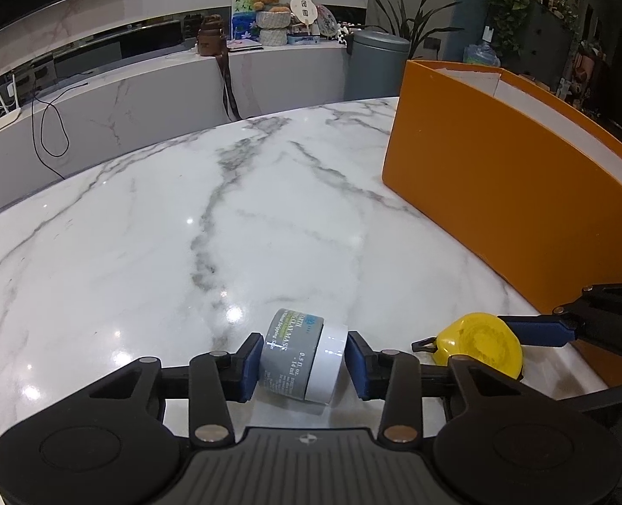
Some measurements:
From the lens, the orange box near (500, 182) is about 19 cm away.
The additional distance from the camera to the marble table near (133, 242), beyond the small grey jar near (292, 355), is 9 cm.
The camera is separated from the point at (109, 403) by 6 cm.
